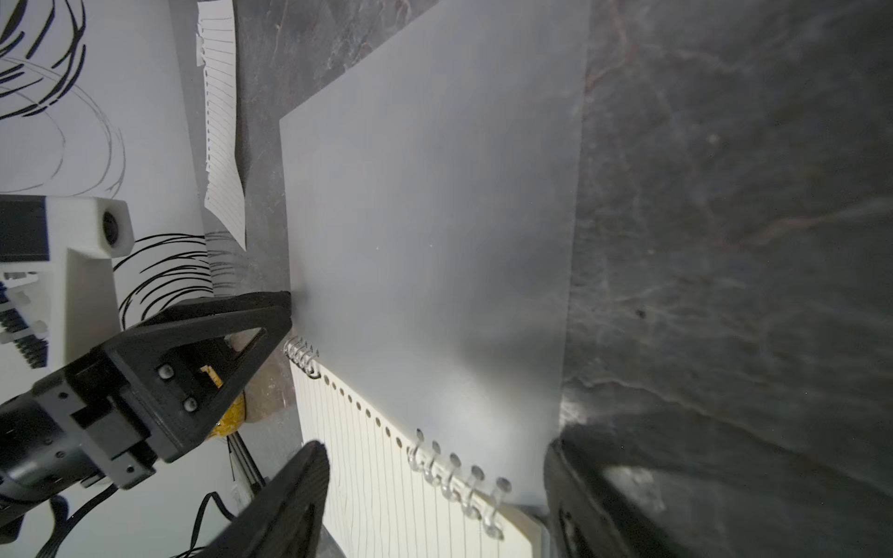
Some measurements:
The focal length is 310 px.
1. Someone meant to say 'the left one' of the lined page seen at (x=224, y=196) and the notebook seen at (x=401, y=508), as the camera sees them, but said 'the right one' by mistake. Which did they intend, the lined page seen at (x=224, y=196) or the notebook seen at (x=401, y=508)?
the lined page
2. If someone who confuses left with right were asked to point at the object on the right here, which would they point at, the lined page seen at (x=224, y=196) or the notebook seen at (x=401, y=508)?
the lined page
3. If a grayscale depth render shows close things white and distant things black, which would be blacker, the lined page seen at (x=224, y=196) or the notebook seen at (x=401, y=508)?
the lined page
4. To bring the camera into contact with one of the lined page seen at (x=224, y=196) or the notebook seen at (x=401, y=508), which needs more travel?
the lined page
